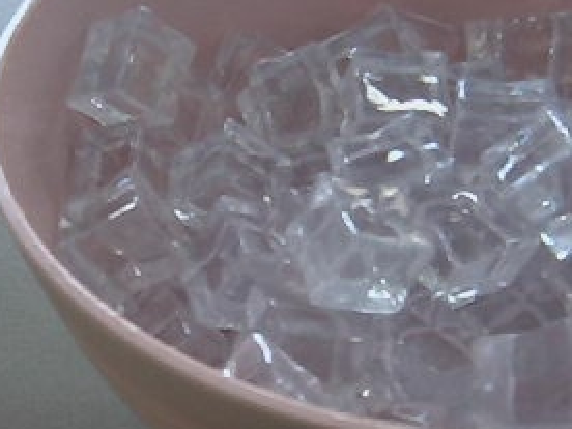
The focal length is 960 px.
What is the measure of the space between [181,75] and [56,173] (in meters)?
0.045

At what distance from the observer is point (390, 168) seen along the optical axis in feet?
0.760

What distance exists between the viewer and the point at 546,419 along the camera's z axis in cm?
18.4

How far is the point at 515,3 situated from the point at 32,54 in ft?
0.459

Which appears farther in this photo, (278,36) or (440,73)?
(278,36)

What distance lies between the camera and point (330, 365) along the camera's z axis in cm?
20.3

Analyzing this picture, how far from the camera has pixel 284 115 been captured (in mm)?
257

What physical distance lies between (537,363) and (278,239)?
6.3 centimetres

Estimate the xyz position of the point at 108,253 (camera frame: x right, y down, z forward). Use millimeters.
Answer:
(-40, 9, 217)

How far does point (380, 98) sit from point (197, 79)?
48 mm

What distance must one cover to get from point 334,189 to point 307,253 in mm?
16

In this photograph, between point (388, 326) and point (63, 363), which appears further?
point (63, 363)

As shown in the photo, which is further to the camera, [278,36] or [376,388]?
[278,36]

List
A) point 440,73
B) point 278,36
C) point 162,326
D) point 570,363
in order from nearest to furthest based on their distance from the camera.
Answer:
point 570,363
point 162,326
point 440,73
point 278,36

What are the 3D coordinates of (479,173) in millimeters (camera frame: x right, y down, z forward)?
(44, -9, 231)

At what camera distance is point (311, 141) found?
252 millimetres

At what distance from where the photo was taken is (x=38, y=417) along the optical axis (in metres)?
0.256

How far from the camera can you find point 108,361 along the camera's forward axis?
16.5 cm

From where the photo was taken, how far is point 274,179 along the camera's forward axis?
0.790ft

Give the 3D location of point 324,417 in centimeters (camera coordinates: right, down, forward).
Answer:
(0.6, 2.9, 13.9)

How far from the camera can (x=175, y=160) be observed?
0.243m

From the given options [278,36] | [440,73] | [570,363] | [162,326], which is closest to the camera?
[570,363]

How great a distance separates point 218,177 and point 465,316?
0.068 metres
